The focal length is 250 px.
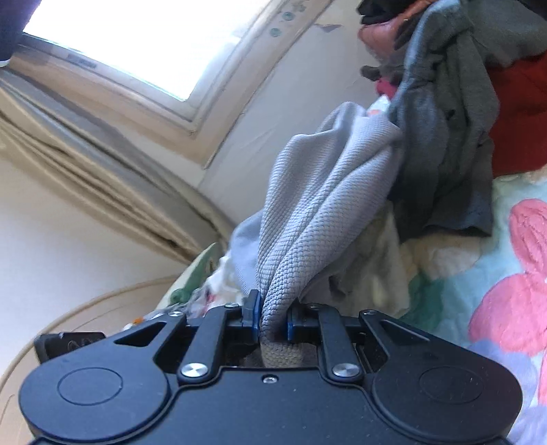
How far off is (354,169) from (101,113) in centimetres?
101.2

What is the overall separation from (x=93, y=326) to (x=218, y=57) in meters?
0.964

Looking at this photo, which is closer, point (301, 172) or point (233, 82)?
point (301, 172)

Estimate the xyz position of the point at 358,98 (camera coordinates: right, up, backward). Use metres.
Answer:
(0.281, 0.410, -0.742)

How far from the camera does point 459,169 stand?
0.614 feet

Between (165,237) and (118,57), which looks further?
(165,237)

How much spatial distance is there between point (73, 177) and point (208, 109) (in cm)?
58.3

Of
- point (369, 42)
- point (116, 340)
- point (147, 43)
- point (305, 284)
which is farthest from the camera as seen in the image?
point (147, 43)

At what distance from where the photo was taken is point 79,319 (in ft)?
2.022

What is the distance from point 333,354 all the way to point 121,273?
1.025 m

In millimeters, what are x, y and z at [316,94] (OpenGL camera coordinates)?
(139, 413, -748)

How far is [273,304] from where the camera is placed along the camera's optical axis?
0.102 metres

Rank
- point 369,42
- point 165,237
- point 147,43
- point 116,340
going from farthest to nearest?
point 165,237
point 147,43
point 369,42
point 116,340

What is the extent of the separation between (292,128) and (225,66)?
31.0cm

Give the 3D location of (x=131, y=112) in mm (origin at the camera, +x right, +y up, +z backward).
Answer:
(-513, 411, -769)

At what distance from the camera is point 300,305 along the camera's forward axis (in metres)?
0.101

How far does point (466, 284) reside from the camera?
16.0cm

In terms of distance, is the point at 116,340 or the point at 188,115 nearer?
the point at 116,340

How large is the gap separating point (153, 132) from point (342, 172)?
35.70 inches

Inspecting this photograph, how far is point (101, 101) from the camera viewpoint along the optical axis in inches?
28.39

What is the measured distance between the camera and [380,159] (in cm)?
11.5

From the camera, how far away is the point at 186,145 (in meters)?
0.868

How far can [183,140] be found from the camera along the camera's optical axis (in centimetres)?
85.6
